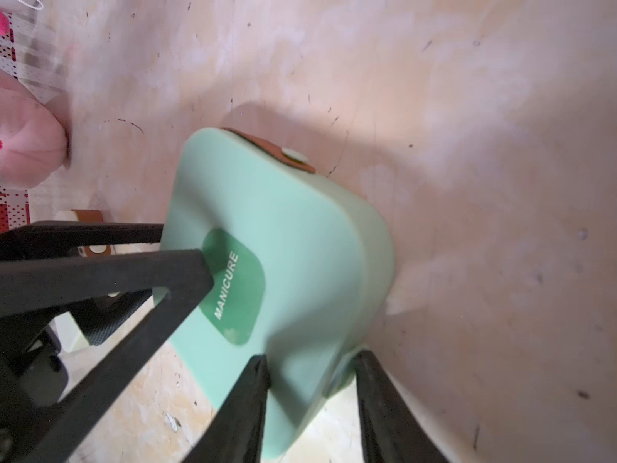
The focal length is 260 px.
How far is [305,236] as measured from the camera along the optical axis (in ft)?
0.290

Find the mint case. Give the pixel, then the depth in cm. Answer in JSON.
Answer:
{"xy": [297, 240], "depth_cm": 9.0}

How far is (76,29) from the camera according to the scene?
27.5 centimetres

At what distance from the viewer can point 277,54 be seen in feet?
0.399

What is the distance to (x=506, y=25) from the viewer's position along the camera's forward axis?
0.075 metres

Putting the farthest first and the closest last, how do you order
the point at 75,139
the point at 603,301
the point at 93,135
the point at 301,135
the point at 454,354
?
the point at 75,139 → the point at 93,135 → the point at 301,135 → the point at 454,354 → the point at 603,301

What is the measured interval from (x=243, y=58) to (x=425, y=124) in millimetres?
100

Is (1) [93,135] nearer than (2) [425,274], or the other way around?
(2) [425,274]

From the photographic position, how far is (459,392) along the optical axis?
0.289ft

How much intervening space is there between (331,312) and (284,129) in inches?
3.17

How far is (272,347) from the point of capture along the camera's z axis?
0.320 feet

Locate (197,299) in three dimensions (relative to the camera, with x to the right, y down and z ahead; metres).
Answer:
(-0.045, 0.026, 0.105)

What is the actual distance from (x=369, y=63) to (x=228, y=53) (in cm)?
8.5

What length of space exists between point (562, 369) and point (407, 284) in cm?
4.5

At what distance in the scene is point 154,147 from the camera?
0.623ft

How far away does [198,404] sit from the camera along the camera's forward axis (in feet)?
0.581

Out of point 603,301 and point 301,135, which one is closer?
point 603,301

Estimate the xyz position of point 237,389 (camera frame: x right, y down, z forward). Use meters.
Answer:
(-0.022, 0.045, 0.080)
